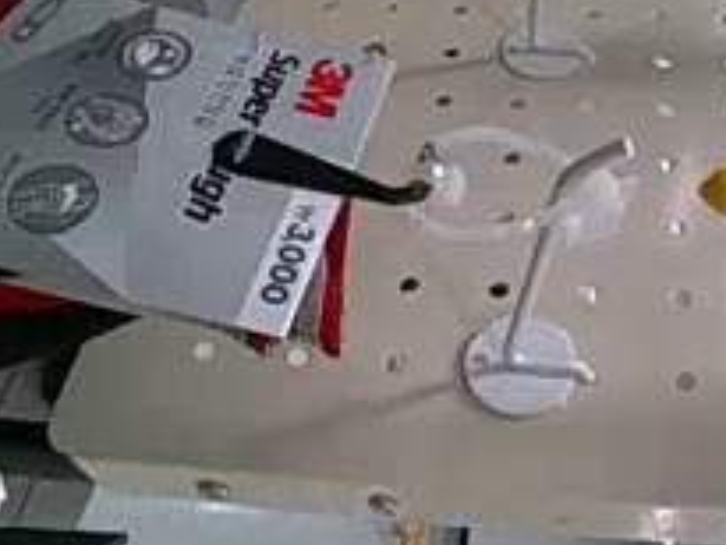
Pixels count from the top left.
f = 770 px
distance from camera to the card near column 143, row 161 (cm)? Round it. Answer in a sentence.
The depth of the card near column 143, row 161 is 16 cm.

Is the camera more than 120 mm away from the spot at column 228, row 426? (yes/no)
Yes.

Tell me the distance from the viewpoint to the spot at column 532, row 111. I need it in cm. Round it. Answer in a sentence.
The estimated depth of the spot at column 532, row 111 from the camera is 29 cm.

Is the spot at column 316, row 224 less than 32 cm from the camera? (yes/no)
Yes.

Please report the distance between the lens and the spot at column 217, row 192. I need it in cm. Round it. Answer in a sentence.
In camera coordinates, the spot at column 217, row 192 has a depth of 16 cm.

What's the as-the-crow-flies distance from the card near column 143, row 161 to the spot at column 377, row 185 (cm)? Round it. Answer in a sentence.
The card near column 143, row 161 and the spot at column 377, row 185 are 5 cm apart.

